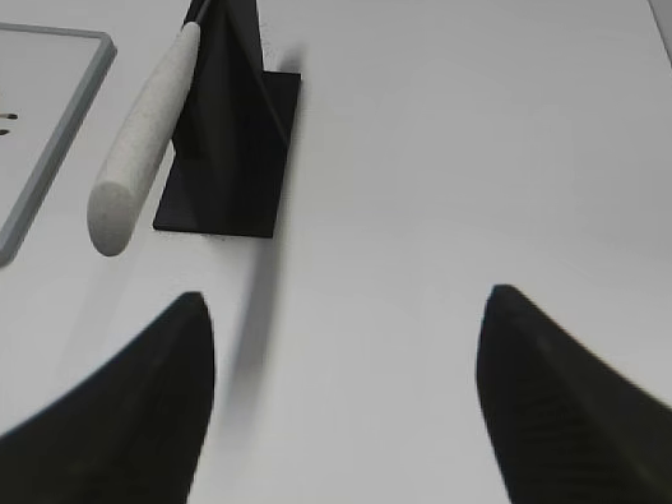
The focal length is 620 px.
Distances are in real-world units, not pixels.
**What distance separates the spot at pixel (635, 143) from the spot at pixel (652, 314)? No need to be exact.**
The direct distance between the spot at pixel (635, 143) and the spot at pixel (652, 314) works out to 15 centimetres.

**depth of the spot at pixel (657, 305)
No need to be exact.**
The distance from the camera to the spot at pixel (657, 305) comes out to 39 centimetres.

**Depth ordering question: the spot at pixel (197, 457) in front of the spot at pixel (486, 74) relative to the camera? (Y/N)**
Y

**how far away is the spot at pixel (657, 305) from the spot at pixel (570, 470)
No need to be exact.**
The real-world distance between the spot at pixel (570, 470) and the spot at pixel (657, 305) is approximately 36 centimetres.

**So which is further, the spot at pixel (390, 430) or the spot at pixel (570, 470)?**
Comparing the spot at pixel (390, 430) with the spot at pixel (570, 470), the object at greater depth is the spot at pixel (390, 430).

